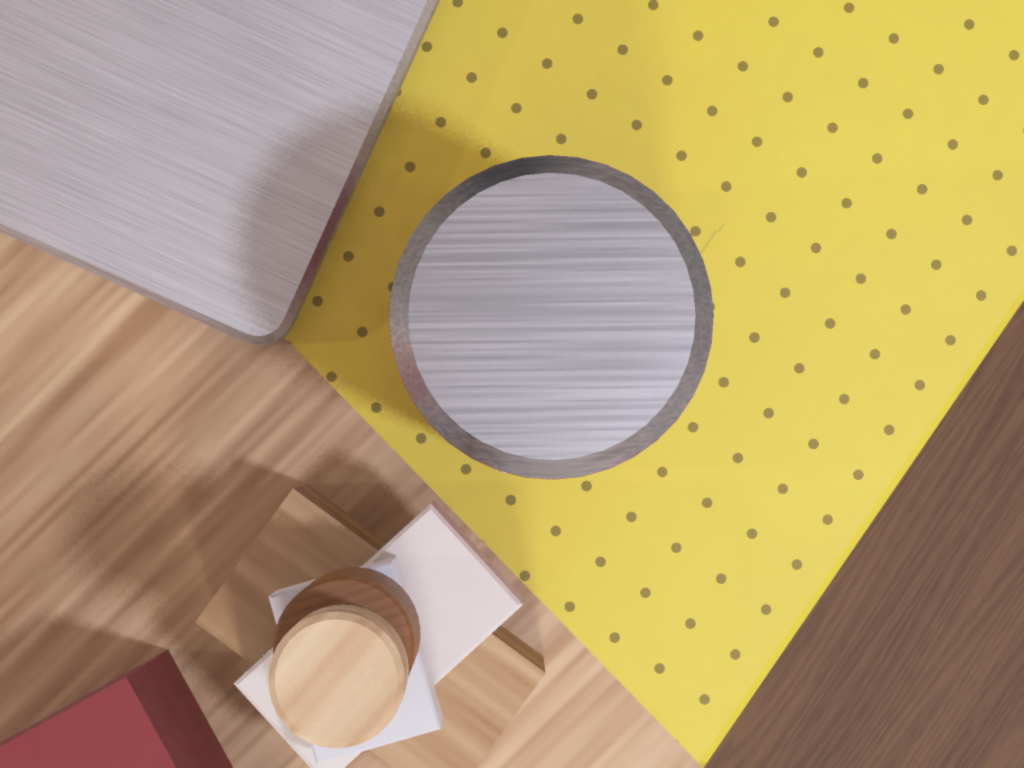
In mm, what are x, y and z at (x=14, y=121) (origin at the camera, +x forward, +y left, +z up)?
(631, 122, 64)

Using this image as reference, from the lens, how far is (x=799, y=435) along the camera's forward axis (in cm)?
64.2

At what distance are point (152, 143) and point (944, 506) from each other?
2.560 feet

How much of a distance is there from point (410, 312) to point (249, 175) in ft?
0.407

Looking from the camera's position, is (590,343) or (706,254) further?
(706,254)

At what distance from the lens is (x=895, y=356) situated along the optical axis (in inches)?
25.31

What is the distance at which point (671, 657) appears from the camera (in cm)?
64.2

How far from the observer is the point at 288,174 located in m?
0.631

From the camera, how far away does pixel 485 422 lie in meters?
0.520

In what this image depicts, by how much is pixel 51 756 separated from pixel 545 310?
0.506 feet

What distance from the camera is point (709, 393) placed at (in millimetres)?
643

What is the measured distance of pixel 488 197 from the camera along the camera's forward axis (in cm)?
52.1

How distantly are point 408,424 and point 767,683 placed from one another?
0.724m

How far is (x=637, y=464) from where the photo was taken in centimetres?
64.2

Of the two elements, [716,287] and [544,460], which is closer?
[544,460]

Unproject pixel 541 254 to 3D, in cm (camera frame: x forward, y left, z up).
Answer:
(52.1, -0.6, 2.6)

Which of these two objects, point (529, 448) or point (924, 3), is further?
point (924, 3)
